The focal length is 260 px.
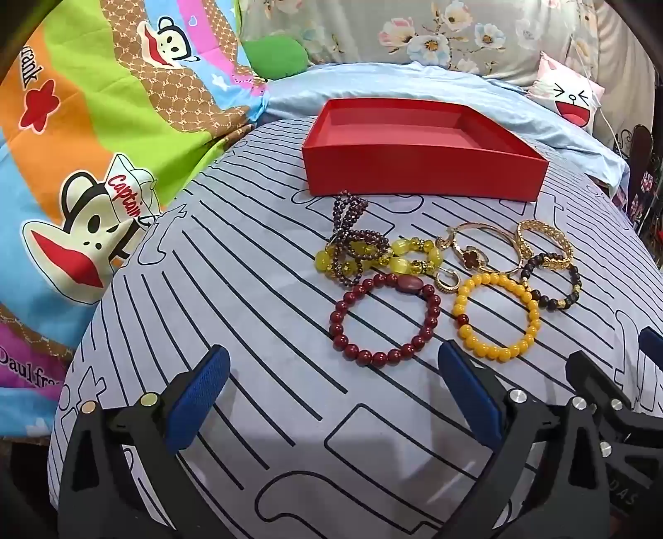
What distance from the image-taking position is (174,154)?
0.307 m

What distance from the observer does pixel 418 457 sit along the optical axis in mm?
88

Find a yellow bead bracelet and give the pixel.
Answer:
(497, 355)

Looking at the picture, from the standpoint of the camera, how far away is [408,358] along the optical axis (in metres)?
0.124

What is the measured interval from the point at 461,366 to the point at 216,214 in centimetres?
23.7

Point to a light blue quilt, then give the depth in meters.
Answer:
[414,83], 0.578 meters

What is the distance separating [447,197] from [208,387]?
234mm

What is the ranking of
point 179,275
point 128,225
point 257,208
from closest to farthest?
1. point 179,275
2. point 257,208
3. point 128,225

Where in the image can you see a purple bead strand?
[352, 207]

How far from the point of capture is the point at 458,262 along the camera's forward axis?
0.165m

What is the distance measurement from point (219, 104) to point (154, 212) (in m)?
0.310

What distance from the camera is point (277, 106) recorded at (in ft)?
1.660

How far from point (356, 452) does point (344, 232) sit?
0.419 ft

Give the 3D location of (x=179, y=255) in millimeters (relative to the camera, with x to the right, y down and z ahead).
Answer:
(-133, -12, 195)

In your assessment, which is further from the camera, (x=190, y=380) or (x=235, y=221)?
(x=235, y=221)

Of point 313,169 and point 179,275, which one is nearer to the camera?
point 179,275

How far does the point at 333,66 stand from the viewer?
94.5cm

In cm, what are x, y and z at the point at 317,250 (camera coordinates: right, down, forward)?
(-1.0, -1.3, 18.4)

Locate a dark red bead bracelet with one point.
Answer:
(408,284)

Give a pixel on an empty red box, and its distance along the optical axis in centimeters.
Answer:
(423, 174), 20.1 centimeters

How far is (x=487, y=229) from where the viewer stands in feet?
0.605

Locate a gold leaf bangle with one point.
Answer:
[524,245]

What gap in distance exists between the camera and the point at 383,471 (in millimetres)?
86
